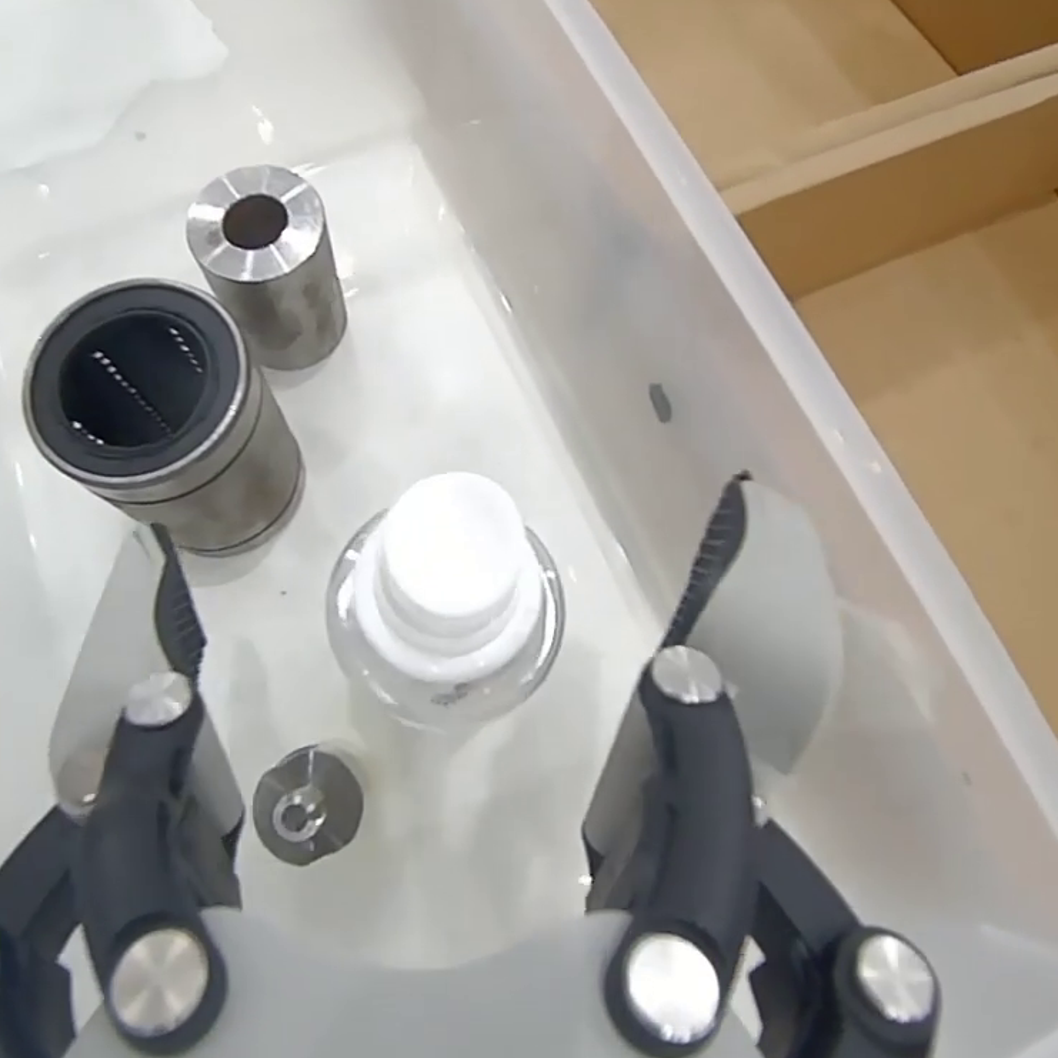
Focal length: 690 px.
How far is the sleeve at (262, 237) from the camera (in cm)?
19.7
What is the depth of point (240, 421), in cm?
15.1
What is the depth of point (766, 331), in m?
0.122
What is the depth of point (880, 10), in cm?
26.6
